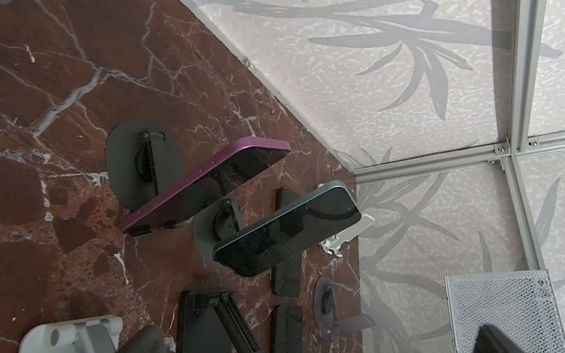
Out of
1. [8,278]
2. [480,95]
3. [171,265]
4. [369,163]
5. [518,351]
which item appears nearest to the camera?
[518,351]

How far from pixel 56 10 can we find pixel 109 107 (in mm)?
79

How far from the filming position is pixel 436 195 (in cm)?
81.7

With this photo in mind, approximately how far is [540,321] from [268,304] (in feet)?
1.652

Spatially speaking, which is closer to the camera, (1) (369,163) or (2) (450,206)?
(2) (450,206)

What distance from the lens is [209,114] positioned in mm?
429

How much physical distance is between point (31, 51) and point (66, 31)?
0.035 metres

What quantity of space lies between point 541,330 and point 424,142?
407 mm

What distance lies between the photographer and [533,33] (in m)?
0.416

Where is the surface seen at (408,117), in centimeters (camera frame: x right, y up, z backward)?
(26.7, 11.6, -69.3)

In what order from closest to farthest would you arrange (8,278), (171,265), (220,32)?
(8,278), (171,265), (220,32)

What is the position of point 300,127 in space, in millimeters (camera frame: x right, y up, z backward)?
(37, 87, -640)

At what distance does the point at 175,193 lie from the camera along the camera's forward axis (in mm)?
272

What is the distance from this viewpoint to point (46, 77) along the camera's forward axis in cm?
27.8

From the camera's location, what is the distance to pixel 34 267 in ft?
0.851

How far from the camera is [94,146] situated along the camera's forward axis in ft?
0.999

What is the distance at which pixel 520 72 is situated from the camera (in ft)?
1.600

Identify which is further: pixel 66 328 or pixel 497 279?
pixel 497 279

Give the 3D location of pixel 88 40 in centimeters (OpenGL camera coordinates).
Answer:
(-16.5, 11.2, -31.0)

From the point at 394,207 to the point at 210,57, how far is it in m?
0.605

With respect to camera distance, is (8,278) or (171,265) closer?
(8,278)

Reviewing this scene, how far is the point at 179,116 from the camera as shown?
388mm

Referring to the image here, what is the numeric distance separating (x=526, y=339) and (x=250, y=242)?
22.99 inches
